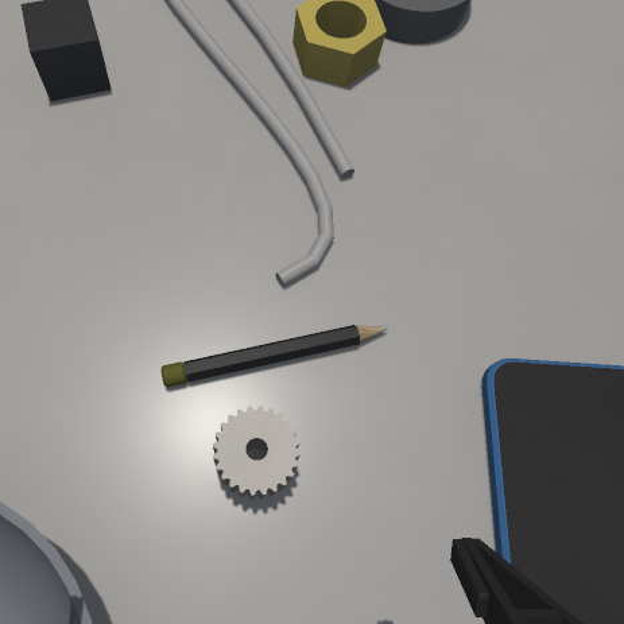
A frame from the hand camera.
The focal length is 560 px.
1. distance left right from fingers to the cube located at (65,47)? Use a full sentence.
To line the gripper up with the cube located at (65,47), it needs to move 81 millimeters to the left.
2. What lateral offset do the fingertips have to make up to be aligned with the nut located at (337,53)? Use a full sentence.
Seen from the wrist camera, the nut located at (337,53) is offset from the fingertips by 39 millimeters to the right.
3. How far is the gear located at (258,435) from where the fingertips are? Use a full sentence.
The gear located at (258,435) sits 89 millimeters from the gripper's fingertips.
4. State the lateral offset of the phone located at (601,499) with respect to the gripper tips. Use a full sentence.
Seen from the wrist camera, the phone located at (601,499) is offset from the fingertips by 129 millimeters to the right.
